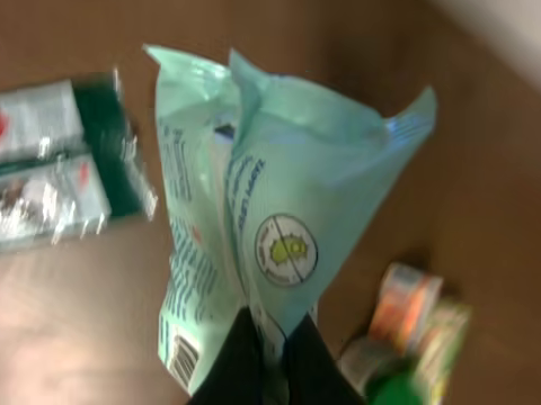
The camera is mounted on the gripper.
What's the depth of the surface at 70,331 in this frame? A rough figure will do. 36 centimetres
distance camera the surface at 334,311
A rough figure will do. 42 centimetres
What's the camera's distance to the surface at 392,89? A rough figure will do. 41 centimetres
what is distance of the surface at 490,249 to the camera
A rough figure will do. 46 centimetres
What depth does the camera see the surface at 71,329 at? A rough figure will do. 36 centimetres
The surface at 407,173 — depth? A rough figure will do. 43 centimetres
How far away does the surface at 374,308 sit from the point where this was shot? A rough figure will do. 43 centimetres
